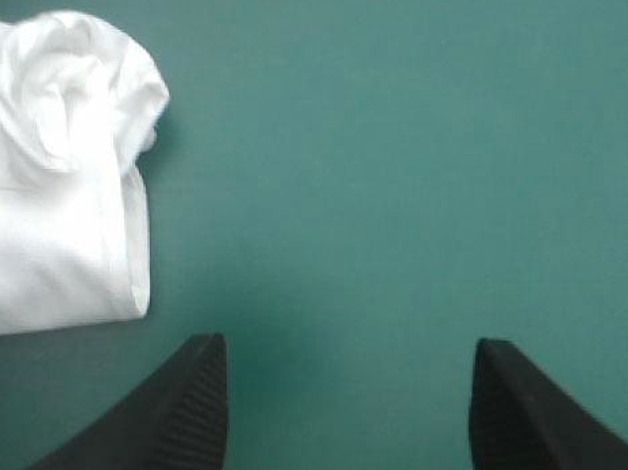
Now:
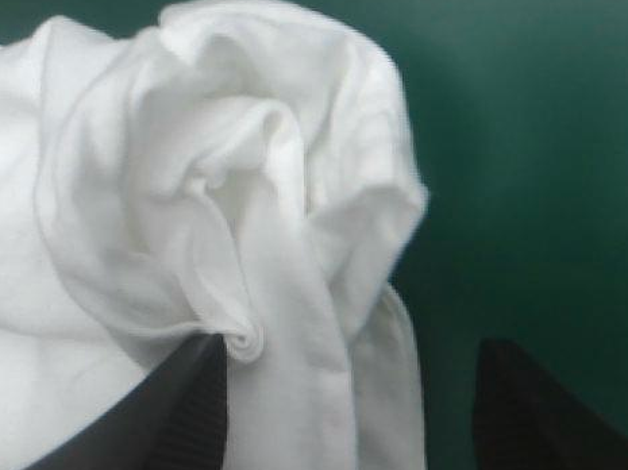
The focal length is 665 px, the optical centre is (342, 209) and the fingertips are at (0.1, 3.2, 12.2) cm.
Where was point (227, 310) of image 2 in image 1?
[60, 148]
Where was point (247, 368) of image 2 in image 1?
[64, 182]
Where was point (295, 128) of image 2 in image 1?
[103, 71]
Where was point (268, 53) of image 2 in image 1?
[100, 33]
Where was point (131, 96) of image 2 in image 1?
[43, 33]
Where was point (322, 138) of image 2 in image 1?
[115, 80]
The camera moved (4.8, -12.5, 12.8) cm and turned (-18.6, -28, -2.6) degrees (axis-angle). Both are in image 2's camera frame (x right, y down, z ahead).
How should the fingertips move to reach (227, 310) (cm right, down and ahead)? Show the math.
In image 1: (60, 148)
Lens distortion: small
Corrected for the turn = (60, 148) rotated by (18.6, 28, 2.6) degrees = (402, -80)
Parallax in y = -80 - 310 = -390 px
Pixels from centre = -80 - 209 = -289 px
Depth = (focal length · move down - pixels from centre · move ahead) / parallax = (665 · (-12.5) - (-289) · 12.8) / (-390) = (-8312.5 - (-3699.2)) / (-390) = -4613.3 / (-390) = 11.8 cm
Right of the camera = (x - centre x) · depth / focal length = (227 - 342) · 11.8 / 665 = -2.0 cm
Down from the camera = (y - centre y) · depth / focal length = (310 - 209) · 11.8 / 665 = 1.8 cm
From the fingertips = (right, down, depth) - fingertips = (-2.0, 1.8, 11.8) - (0.1, 3.2, 12.2) = (-2.1, -1.4, -0.4) cm
If I closed now, would that point be between the fingertips? maybe
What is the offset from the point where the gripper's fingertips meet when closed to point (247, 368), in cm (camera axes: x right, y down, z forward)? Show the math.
In image 1: (64, 182)
Lens distortion: small
Corrected for the turn = (64, 182) rotated by (18.6, 28, 2.6) degrees = (406, -44)
Parallax in y = -44 - 368 = -412 px
Pixels from centre = -44 - 209 = -253 px
Depth = (focal length · move down - pixels from centre · move ahead) / parallax = (665 · (-12.5) - (-253) · 12.8) / (-412) = (-8312.5 - (-3238.4)) / (-412) = -5074.1 / (-412) = 12.3 cm
Right of the camera = (x - centre x) · depth / focal length = (247 - 342) · 12.3 / 665 = -1.8 cm
Down from the camera = (y - centre y) · depth / focal length = (368 - 209) · 12.3 / 665 = 2.9 cm
From the fingertips = (right, down, depth) - fingertips = (-1.8, 2.9, 12.3) - (0.1, 3.2, 12.2) = (-1.9, -0.3, 0.1) cm
If I closed now, would that point be between the fingertips? yes
